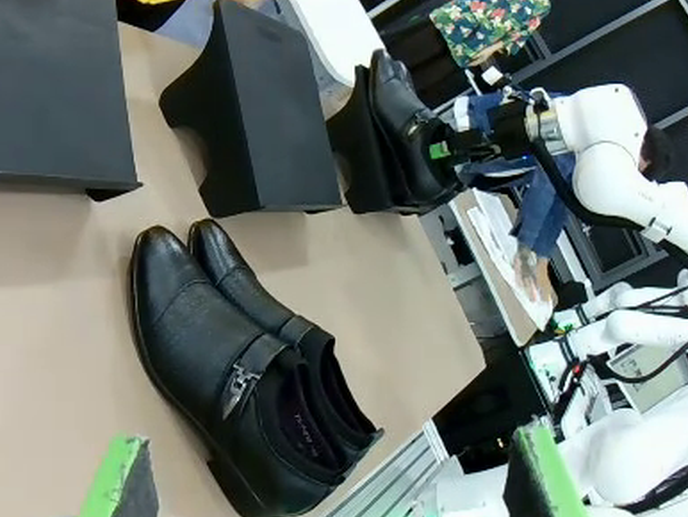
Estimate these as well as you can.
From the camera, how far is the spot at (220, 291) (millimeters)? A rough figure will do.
580 millimetres
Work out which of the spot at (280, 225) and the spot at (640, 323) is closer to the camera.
the spot at (280, 225)
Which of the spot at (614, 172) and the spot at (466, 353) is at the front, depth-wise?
the spot at (614, 172)
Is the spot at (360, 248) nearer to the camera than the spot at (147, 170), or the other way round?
the spot at (147, 170)
